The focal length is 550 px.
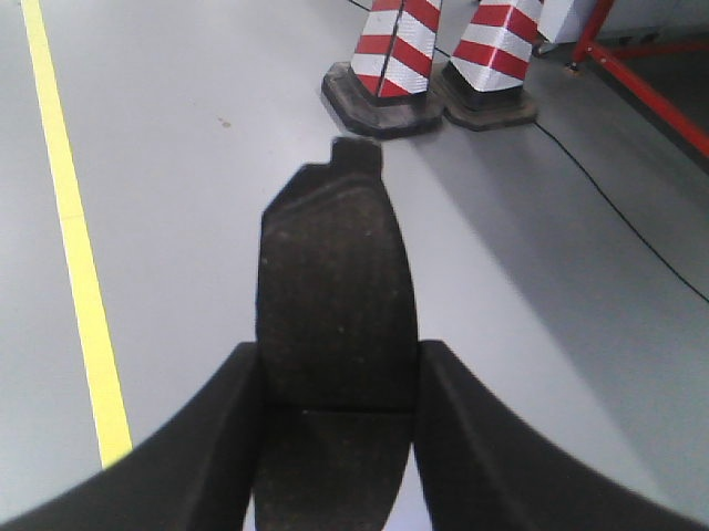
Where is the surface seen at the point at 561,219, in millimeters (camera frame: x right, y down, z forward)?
(665, -65, 1674)

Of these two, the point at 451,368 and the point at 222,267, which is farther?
the point at 222,267

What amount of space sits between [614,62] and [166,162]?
5.533 ft

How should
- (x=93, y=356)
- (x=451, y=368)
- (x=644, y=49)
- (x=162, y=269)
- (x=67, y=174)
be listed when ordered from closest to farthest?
(x=451, y=368) < (x=93, y=356) < (x=162, y=269) < (x=67, y=174) < (x=644, y=49)

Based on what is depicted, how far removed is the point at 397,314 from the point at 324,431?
0.104 feet

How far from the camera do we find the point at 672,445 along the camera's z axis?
1.23m

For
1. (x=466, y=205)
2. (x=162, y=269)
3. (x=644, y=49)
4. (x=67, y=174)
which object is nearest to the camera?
(x=162, y=269)

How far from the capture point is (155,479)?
0.263 ft

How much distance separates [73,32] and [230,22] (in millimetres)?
547

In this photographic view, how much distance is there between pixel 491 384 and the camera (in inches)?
49.27

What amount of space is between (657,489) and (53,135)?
1.72 m

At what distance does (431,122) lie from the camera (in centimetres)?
181.4

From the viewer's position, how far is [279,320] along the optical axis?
0.12m

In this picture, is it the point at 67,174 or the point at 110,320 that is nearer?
the point at 110,320

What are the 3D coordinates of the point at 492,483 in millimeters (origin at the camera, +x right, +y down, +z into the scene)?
(22, 35, 79)

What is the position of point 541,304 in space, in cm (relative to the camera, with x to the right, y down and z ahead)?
(52.0, 16.8, 143.7)

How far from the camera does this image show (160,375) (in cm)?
112.3

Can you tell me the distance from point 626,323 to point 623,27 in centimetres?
148.2

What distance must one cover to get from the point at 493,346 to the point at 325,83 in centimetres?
104.0

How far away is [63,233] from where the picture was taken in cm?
131.5

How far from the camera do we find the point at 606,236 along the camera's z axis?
65.16 inches

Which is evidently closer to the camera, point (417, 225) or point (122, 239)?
point (122, 239)

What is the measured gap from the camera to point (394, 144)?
5.852 feet
